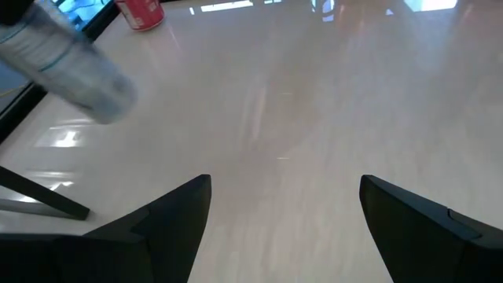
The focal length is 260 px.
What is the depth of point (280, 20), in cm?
39.1
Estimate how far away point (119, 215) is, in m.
0.242
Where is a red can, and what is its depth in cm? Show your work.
Pixel: (142, 11)
Edges: (124, 15), (163, 15)
Apparent size = 163 - 124 = 39 px
Physical size ≈ 6.4 cm
Depth = focal length * physical size / apparent size = 260 * 6.4 / 39 = 42.7 cm
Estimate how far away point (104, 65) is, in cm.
20.2
